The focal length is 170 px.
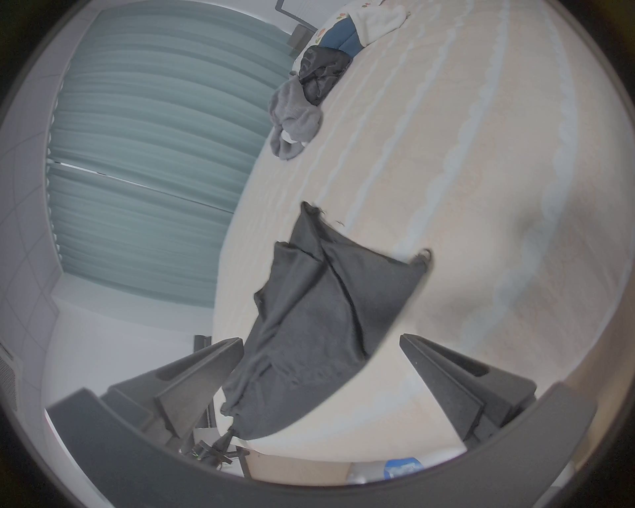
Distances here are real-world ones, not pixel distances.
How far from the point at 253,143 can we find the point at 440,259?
165.6 cm

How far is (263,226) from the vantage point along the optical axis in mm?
442

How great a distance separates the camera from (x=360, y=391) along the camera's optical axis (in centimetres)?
12.0

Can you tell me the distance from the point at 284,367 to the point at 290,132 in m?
0.432

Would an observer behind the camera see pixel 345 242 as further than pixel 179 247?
No

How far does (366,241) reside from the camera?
0.157 meters

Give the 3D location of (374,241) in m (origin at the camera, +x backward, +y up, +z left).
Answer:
(-0.149, 0.011, -0.052)

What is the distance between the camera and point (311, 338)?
0.170 meters

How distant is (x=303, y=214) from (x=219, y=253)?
196.0cm

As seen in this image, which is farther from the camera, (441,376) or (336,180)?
(336,180)

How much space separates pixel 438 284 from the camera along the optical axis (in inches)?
3.81

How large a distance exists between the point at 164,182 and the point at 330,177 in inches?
69.28

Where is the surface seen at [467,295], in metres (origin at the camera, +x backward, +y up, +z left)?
(-0.081, -0.024, -0.089)

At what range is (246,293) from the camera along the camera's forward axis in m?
0.432

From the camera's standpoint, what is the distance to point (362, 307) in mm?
132

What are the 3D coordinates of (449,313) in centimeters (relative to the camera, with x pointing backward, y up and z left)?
(-8.7, -3.6, -8.2)

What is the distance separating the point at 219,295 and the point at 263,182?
28.79 inches

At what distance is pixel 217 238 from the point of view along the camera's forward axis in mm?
1718

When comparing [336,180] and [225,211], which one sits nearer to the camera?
[336,180]

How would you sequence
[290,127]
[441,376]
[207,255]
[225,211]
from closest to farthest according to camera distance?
[441,376] → [290,127] → [225,211] → [207,255]

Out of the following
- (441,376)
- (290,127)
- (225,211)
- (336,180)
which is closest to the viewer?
(441,376)

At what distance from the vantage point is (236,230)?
2.953 ft

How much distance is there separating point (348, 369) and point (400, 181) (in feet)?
0.555
